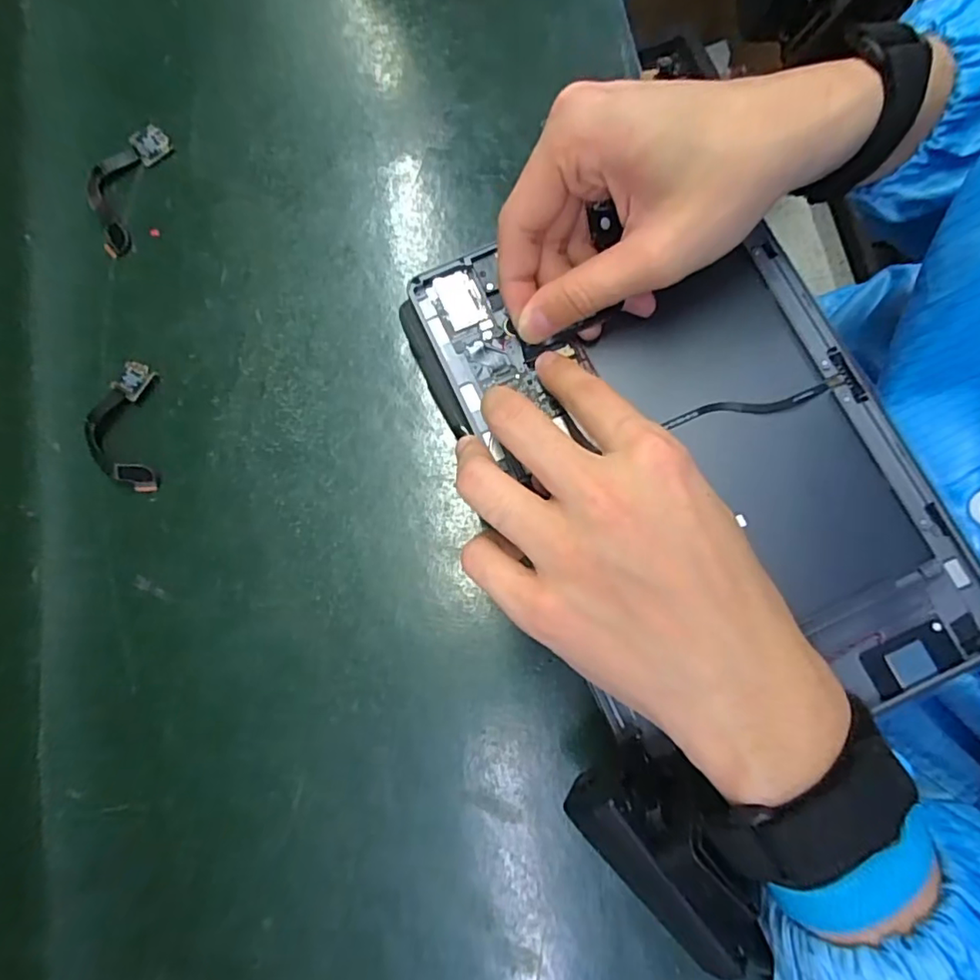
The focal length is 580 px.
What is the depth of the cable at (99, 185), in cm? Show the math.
Edge pixels: (158, 126), (104, 250)
True span: about 7.5 cm
Span in the image = sqrt((158 - 104)^2 + (250 - 126)^2) = 135 px
Depth = focal length * true span / span in the image = 580 * 7.5 / 135 = 32.2 cm
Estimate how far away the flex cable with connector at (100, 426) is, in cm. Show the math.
Edge pixels: (132, 360), (133, 491)
True span: about 6.5 cm
Span in the image = sqrt((133 - 132)^2 + (491 - 360)^2) = 131 px
Depth = focal length * true span / span in the image = 580 * 6.5 / 131 = 28.8 cm
